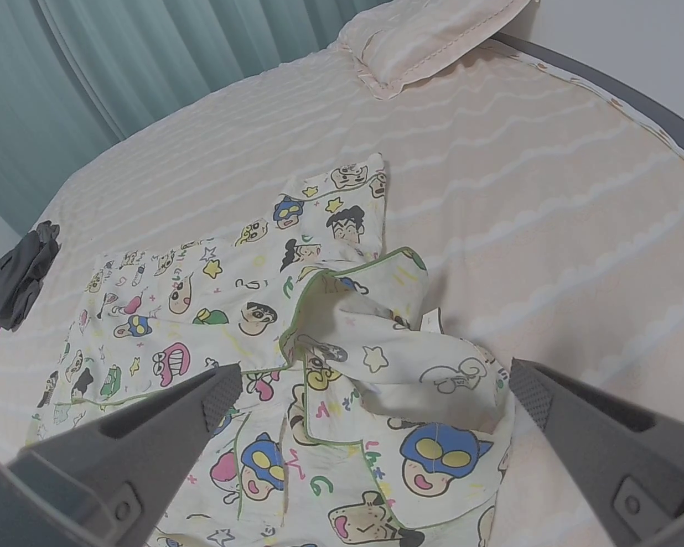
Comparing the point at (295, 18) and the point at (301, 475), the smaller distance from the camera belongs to the point at (301, 475).
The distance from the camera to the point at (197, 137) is 68.3 centimeters.
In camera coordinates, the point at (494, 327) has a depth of 20.9 centimeters.
